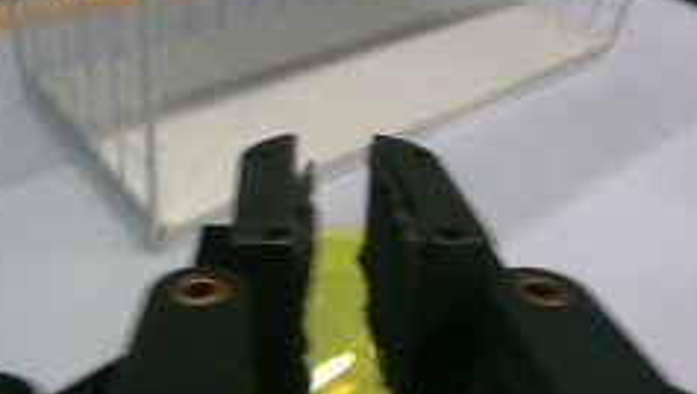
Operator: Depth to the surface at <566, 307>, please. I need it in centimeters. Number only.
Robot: 7.1
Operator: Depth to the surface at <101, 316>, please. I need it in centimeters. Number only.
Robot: 25.5
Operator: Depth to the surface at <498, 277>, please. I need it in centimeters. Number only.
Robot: 7.6
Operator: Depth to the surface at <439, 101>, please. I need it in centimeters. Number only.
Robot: 40.4
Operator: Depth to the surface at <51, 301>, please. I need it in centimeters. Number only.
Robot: 25.6
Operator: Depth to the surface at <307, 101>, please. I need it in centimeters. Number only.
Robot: 37.9
